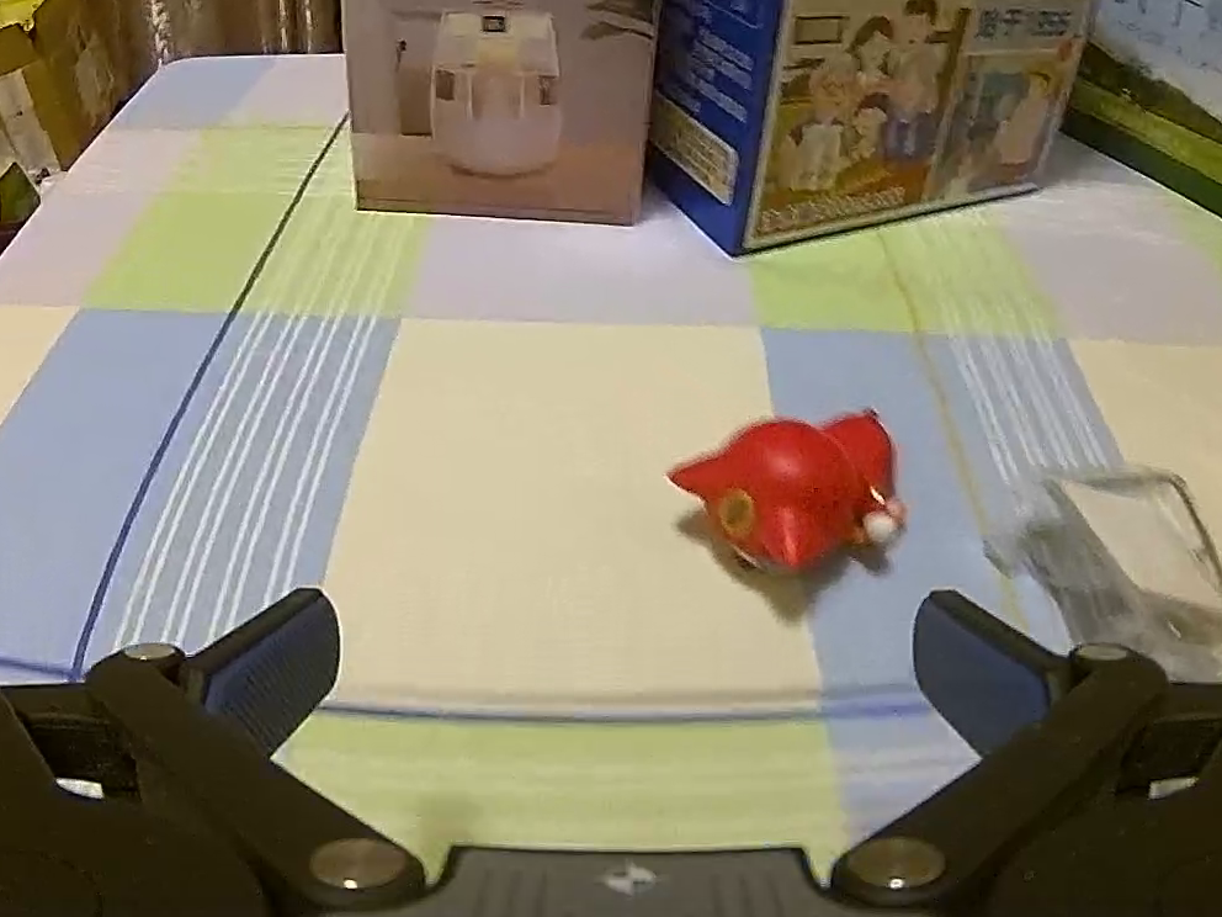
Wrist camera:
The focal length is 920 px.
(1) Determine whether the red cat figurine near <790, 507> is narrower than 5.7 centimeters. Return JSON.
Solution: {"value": true}
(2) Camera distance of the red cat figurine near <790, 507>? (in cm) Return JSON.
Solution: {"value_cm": 25.3}
